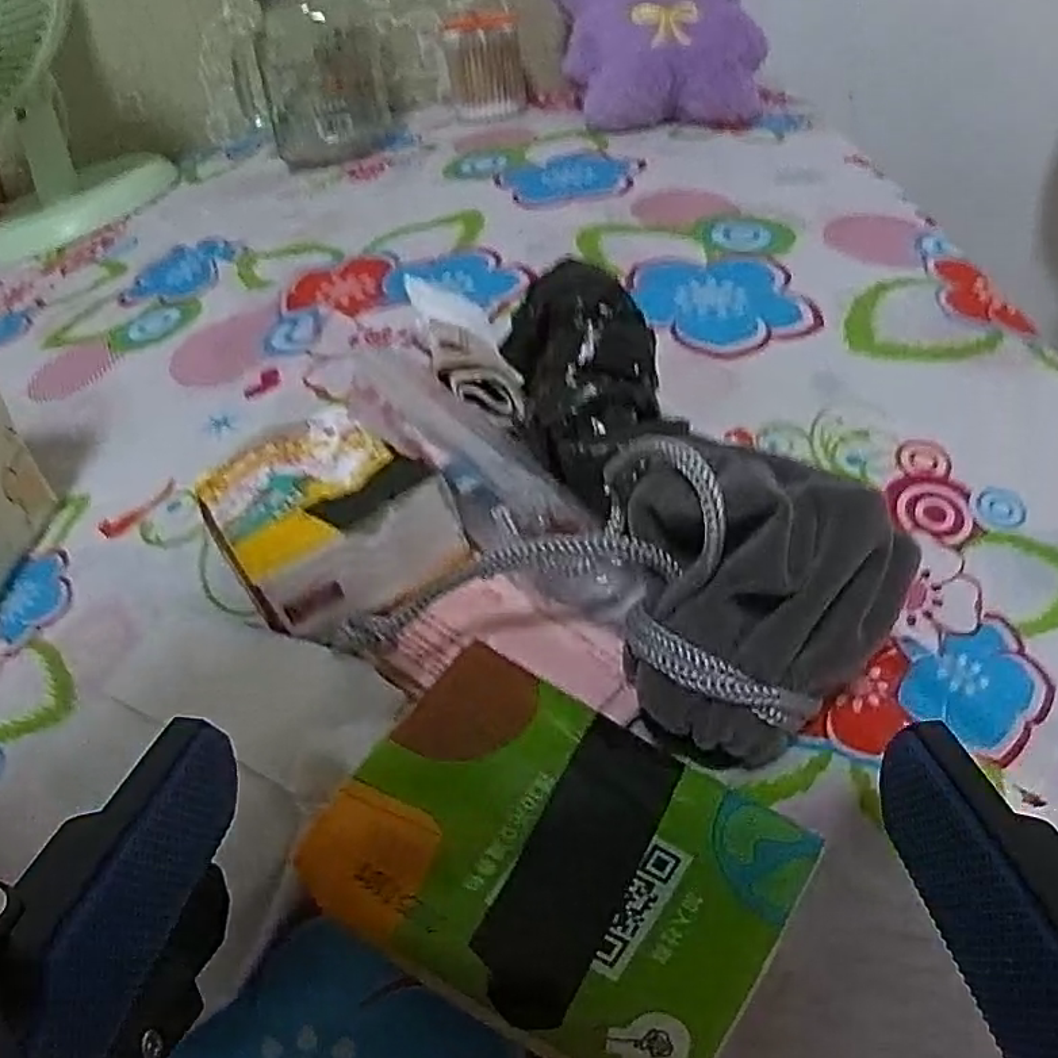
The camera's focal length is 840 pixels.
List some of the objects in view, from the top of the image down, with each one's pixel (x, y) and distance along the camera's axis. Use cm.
1. black plastic bag: [582, 351], 20.9 cm
2. clear plastic packet: [503, 498], 18.7 cm
3. gray drawstring pouch: [777, 581], 14.2 cm

